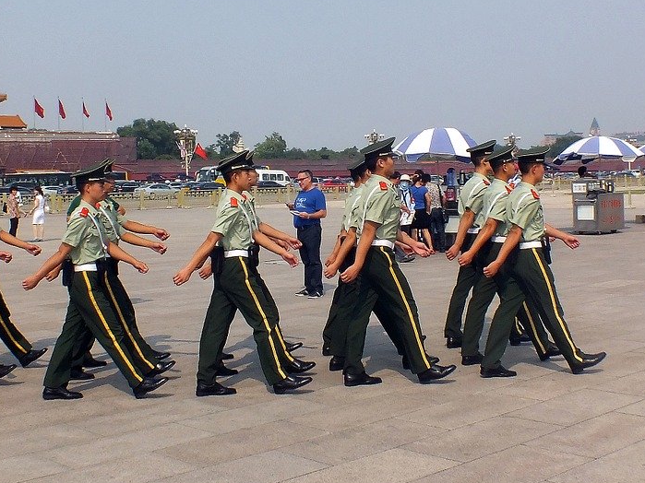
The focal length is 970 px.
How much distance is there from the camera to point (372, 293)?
6495 mm

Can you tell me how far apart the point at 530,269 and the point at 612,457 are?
2.03m

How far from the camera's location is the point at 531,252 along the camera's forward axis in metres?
6.66

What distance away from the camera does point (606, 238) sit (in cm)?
1837

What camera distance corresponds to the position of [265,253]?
16.5 meters

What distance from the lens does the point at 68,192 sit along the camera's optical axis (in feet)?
148

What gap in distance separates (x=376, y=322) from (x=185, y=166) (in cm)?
5678

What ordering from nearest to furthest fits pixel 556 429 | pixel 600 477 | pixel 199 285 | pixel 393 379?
pixel 600 477 < pixel 556 429 < pixel 393 379 < pixel 199 285

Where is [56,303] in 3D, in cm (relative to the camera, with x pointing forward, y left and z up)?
(1098, 301, -70)

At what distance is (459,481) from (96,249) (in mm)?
2910

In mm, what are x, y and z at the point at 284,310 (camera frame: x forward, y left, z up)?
(10091, 393, -709)

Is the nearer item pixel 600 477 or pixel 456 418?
pixel 600 477

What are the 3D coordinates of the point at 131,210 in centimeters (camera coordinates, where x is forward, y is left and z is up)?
(3511, 693, 112)

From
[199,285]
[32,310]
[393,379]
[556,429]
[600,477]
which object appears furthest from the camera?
[199,285]

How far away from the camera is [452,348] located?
25.7 feet

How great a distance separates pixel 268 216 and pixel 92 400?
23790 mm

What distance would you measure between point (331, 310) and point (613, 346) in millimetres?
2288

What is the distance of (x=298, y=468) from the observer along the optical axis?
470 centimetres

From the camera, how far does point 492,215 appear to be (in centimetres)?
693

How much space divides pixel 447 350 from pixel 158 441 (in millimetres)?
3130

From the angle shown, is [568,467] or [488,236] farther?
[488,236]

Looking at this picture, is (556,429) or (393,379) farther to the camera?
(393,379)

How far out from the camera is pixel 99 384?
22.1ft
